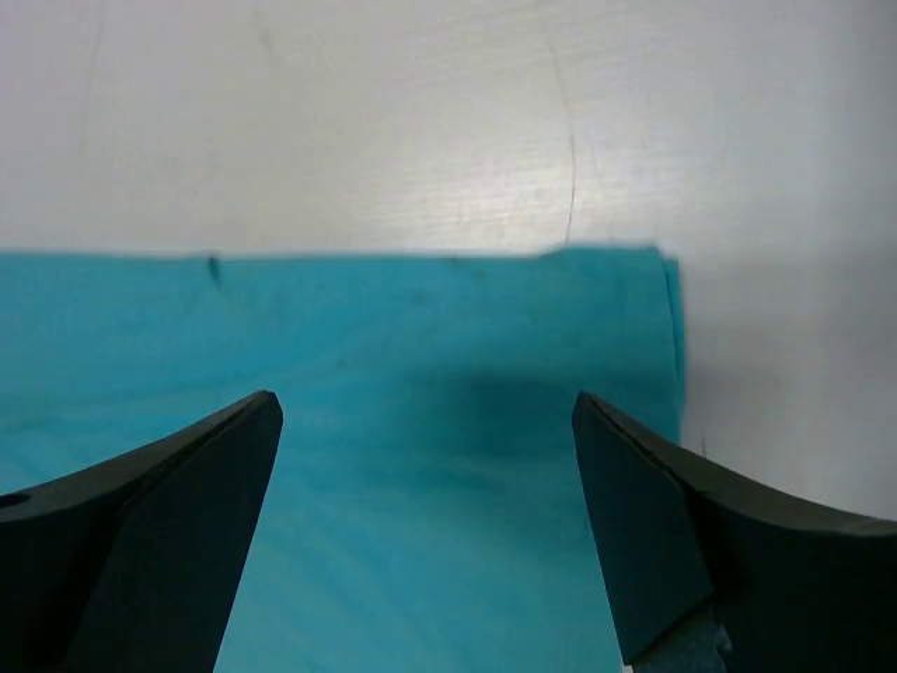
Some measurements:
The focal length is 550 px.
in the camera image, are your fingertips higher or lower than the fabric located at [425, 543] Higher.
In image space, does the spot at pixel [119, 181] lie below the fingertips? No.
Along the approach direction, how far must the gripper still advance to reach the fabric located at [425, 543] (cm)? 1 cm.
